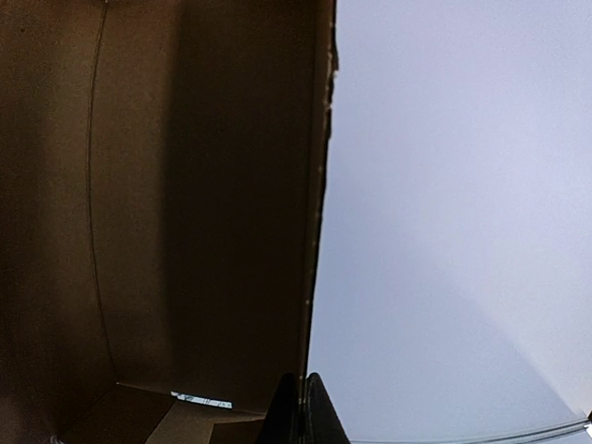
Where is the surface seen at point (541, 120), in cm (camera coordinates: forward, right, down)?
(46.5, 47.1, -19.5)

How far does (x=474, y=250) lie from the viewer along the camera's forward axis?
526 mm

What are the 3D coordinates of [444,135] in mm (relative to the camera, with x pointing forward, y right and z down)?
(500, 257, -150)

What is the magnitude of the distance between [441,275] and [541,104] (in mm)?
393

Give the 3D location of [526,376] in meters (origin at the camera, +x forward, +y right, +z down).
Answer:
(0.550, 0.538, 0.360)

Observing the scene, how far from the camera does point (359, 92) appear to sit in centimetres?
50.6

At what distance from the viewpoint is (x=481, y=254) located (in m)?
0.525

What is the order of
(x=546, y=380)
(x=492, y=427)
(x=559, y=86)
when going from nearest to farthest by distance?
(x=559, y=86), (x=546, y=380), (x=492, y=427)

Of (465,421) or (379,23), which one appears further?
(465,421)

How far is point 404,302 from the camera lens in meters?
0.557

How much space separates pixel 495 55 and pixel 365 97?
0.274 meters

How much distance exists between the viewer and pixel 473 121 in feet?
1.602

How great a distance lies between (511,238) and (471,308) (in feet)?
0.514

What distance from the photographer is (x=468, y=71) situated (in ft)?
1.551

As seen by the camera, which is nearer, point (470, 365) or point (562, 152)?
point (562, 152)

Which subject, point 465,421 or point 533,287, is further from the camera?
point 465,421

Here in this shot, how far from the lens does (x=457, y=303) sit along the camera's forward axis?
0.546m

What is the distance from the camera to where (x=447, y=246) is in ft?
1.744

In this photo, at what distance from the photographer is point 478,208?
513mm

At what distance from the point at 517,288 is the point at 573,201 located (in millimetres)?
218

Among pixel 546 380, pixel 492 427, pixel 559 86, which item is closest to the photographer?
pixel 559 86

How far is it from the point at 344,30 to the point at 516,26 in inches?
13.87

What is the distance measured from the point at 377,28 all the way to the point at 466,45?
16.7 centimetres
